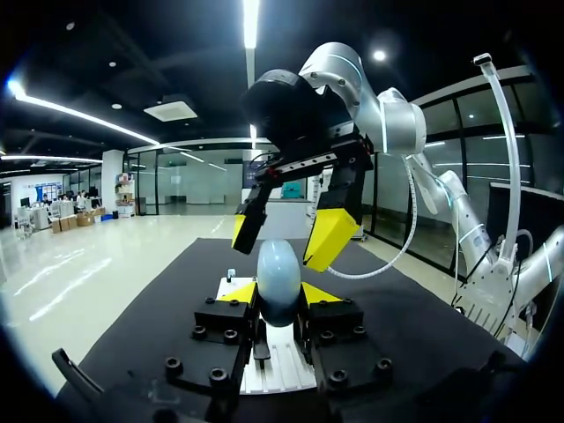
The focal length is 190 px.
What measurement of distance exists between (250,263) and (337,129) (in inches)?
18.58

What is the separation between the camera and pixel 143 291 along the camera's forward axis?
0.304m

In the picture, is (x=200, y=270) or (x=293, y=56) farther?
(x=293, y=56)

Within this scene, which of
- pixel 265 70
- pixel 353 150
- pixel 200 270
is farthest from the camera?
pixel 265 70

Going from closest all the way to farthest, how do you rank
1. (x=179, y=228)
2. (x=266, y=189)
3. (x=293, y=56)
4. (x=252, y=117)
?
(x=252, y=117) < (x=266, y=189) < (x=293, y=56) < (x=179, y=228)

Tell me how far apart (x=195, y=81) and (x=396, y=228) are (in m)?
4.170

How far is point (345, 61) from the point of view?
0.607ft

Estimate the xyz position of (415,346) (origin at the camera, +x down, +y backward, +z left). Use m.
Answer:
(0.203, -0.175, -0.201)

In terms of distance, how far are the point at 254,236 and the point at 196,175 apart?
5.263 metres

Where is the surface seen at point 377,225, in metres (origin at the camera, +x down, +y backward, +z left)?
(0.204, -3.247, -1.782)

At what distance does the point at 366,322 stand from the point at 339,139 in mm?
296

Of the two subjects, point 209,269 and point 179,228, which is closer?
point 209,269

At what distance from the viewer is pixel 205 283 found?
15.51 inches

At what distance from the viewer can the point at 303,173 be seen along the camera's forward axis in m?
0.186

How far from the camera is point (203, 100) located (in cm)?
286.6

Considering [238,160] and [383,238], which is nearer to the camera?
[383,238]

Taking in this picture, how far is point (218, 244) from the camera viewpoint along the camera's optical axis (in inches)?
27.48

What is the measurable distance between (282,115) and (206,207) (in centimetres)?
508.0

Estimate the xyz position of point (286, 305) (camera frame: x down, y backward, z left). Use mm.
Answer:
(50, -93, -1)

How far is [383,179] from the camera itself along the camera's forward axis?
3068 millimetres

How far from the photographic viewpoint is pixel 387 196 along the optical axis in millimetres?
2992

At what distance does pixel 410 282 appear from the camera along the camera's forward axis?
1.248ft

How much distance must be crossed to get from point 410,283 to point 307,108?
0.470 m
